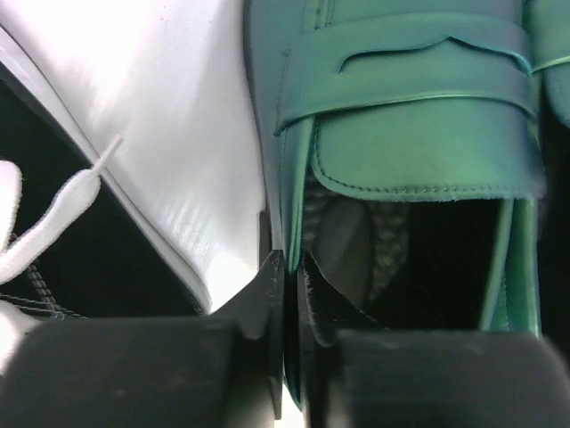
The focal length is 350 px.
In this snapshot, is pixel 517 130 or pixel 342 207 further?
pixel 342 207

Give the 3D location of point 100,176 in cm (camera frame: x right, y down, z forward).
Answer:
(-8.6, -1.8, 15.8)

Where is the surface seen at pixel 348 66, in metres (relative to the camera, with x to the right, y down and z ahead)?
(0.019, -0.048, 0.113)

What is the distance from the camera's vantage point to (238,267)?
0.663ft

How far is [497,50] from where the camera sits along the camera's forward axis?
0.351 feet

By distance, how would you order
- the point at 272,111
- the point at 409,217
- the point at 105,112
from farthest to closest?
the point at 409,217 → the point at 105,112 → the point at 272,111

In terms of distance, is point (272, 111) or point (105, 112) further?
point (105, 112)

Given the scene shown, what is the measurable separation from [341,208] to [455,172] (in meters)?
0.086

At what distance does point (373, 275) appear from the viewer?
194mm

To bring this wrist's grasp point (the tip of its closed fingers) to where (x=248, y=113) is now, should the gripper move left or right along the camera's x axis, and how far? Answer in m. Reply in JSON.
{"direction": "left", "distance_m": 0.021}

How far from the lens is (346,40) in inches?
4.49

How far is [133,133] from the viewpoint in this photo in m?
0.163

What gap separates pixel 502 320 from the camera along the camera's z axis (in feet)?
0.464

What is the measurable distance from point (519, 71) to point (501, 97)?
0.016 metres

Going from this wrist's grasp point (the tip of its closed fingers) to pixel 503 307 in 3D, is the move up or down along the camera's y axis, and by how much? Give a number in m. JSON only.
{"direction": "down", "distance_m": 0.019}

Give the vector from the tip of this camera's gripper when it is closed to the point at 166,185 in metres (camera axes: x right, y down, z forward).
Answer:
(-0.063, -0.034, 0.026)

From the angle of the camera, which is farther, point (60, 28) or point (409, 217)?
point (409, 217)

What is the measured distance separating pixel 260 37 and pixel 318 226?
0.302ft

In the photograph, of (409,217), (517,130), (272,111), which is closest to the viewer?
(517,130)

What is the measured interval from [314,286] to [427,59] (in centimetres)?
7.8

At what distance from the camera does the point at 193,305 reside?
185mm

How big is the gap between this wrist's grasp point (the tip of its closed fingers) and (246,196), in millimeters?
55

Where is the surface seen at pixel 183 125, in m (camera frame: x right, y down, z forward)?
(-0.052, -0.043, 0.168)

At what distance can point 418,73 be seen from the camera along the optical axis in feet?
0.351

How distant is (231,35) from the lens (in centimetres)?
16.1

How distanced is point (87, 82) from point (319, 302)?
141mm

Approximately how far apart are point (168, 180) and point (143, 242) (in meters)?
0.033
